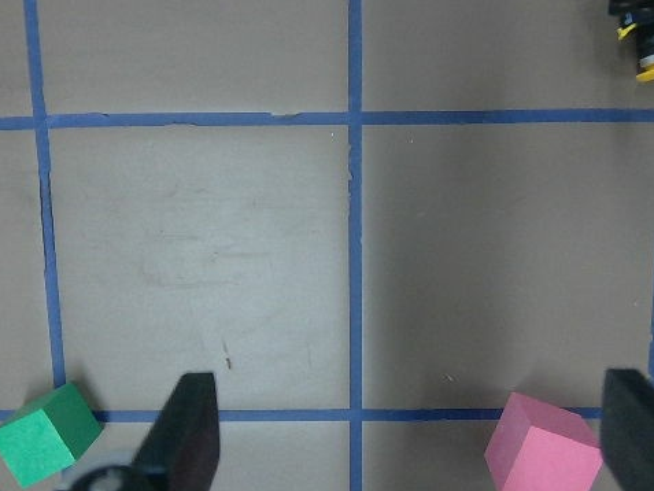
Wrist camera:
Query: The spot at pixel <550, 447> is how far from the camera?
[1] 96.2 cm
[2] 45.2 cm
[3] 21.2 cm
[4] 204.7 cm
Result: [2] 45.2 cm
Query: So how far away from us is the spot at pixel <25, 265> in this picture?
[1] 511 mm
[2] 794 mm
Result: [1] 511 mm
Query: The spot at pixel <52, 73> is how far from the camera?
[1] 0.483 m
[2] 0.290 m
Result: [1] 0.483 m
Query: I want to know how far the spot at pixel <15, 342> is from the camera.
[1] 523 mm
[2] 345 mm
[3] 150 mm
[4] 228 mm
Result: [1] 523 mm
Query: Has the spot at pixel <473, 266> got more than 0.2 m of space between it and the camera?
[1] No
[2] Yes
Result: [2] Yes
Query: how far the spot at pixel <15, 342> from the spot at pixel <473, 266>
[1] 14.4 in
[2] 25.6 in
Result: [1] 14.4 in
